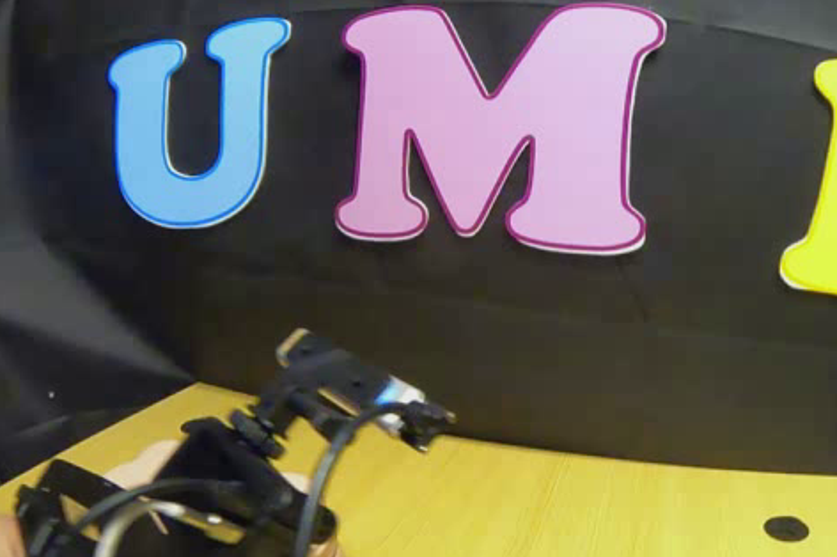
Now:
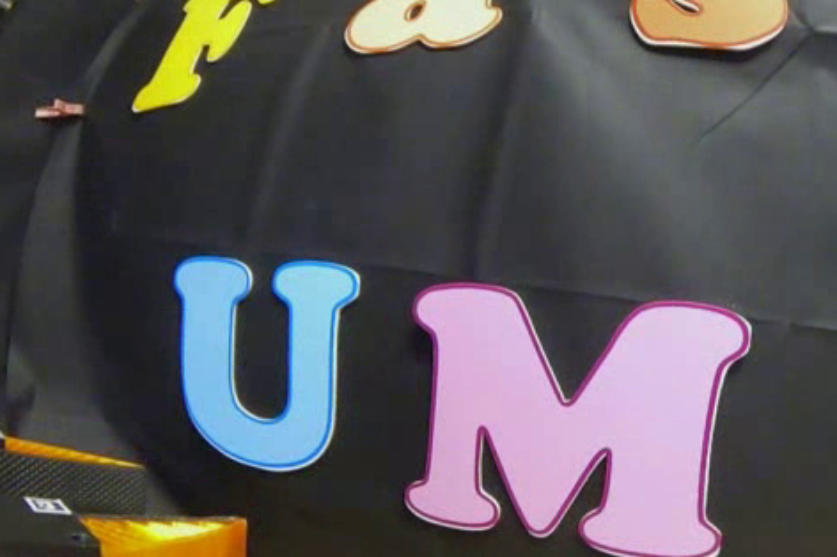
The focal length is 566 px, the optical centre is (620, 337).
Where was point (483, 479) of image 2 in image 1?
[410, 183]
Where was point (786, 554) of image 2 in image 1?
[712, 245]
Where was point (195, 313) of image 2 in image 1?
[129, 97]
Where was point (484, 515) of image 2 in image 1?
[412, 220]
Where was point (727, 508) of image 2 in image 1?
[651, 194]
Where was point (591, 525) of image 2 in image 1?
[517, 218]
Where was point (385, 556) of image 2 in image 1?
[316, 291]
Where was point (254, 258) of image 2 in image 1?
[188, 32]
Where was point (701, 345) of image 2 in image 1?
[618, 36]
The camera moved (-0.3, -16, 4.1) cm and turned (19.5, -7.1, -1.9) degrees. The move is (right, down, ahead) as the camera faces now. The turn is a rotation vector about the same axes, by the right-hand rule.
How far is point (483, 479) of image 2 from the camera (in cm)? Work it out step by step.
Match in image 1: (410, 183)
Lens distortion: too large to triangulate
Depth ≈ 58.2 cm
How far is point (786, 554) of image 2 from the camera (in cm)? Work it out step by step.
Match in image 1: (712, 245)
Lens distortion: too large to triangulate
Depth ≈ 53.8 cm
